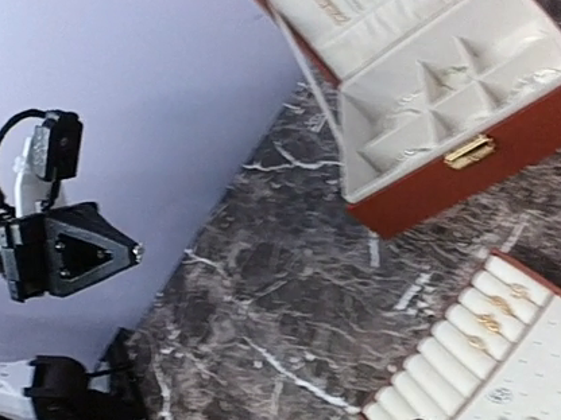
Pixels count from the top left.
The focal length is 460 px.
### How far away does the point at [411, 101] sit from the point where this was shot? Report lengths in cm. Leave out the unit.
48.0

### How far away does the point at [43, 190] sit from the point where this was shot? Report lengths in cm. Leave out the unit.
34.0

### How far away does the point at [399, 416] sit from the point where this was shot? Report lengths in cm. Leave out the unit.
28.5

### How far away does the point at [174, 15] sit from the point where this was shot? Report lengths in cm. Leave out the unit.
66.8

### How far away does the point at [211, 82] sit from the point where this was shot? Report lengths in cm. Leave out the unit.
72.0

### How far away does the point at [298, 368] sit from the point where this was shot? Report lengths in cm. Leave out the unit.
41.0

